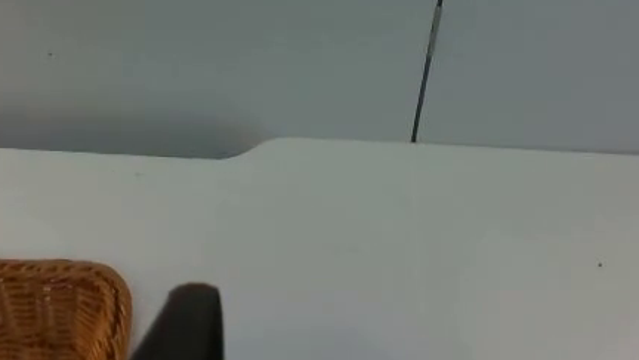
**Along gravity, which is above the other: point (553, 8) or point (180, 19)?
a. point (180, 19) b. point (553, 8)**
b

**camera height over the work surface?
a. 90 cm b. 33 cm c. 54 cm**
c

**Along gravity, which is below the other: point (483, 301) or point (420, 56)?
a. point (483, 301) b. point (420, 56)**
a

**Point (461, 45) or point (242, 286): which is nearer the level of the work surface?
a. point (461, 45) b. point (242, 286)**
b

